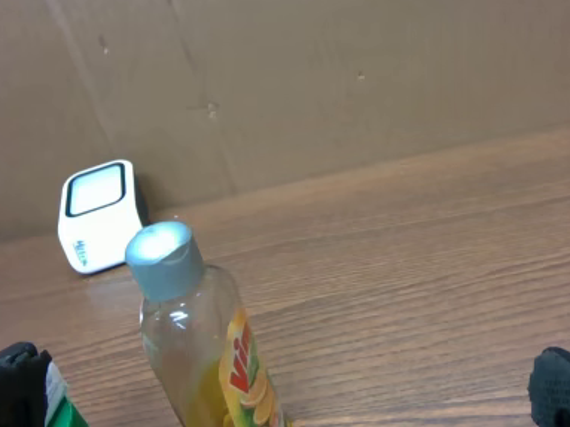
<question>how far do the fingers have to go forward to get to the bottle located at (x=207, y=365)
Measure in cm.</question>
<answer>9.7</answer>
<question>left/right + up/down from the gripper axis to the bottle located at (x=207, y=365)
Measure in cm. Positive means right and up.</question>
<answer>[-4.4, -9.3]</answer>
